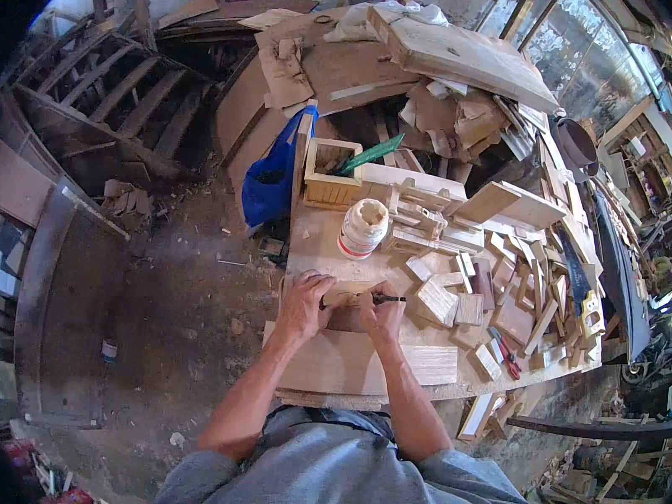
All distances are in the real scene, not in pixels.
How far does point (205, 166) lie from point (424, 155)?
1.40 m

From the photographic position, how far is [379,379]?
1.457ft

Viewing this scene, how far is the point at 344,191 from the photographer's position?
0.52 metres

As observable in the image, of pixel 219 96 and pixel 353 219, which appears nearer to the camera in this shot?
pixel 353 219

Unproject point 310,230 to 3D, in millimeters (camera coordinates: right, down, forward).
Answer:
(-53, -46, 543)

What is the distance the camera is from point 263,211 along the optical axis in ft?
2.39

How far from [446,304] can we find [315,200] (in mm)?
357

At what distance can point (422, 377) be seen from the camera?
453 mm

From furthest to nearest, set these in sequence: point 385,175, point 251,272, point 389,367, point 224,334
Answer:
1. point 251,272
2. point 224,334
3. point 385,175
4. point 389,367

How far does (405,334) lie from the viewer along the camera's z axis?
0.50 m

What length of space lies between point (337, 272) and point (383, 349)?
0.607ft

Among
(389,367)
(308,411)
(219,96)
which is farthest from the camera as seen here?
(219,96)

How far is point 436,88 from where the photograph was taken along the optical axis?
0.65 meters

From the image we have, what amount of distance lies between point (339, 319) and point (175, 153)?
5.629ft

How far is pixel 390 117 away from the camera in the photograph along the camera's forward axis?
2.945ft

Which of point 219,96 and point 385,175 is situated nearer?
point 385,175

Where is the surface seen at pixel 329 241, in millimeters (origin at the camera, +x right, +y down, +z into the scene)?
(-13, -22, 546)

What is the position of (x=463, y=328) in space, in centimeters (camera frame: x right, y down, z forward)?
(28.7, 17.2, 51.4)

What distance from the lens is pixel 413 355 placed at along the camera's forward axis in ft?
1.54

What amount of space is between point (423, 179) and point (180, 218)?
57.08 inches

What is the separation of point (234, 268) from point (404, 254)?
1133 millimetres

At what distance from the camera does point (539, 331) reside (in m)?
0.50

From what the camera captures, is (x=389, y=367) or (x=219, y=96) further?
(x=219, y=96)
